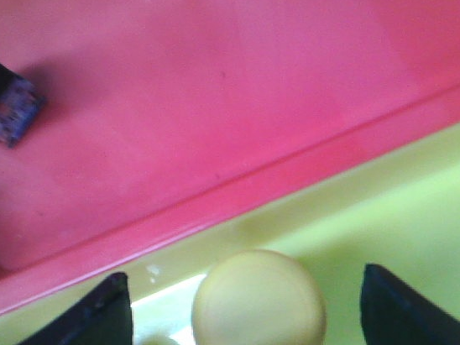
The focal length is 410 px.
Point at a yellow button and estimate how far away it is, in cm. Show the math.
Location: (258, 318)
Edges: (193, 330), (325, 308)
Size in the image = √((325 − 193)² + (330 − 308)²) = 134 px
Physical size ≈ 3.9 cm
Depth = focal length × physical size ÷ size in the image = 410 × 3.9 ÷ 134 = 11.9 cm
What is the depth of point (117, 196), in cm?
20.8
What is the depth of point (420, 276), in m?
0.187
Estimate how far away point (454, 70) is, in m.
0.210
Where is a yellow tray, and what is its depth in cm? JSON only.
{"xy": [431, 214], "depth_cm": 19.4}
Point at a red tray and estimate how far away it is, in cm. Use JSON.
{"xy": [188, 106], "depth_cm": 21.8}
